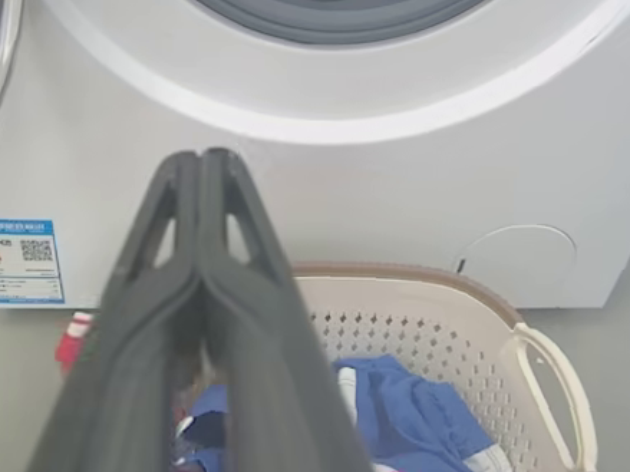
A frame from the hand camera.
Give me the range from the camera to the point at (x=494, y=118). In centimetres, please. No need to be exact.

57

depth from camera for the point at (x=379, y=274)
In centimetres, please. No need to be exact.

59

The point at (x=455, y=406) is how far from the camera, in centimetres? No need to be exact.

59

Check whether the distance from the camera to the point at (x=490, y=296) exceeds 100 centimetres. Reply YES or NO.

NO

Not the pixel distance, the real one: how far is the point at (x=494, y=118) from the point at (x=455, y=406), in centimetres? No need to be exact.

23

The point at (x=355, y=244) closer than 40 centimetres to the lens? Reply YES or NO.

NO

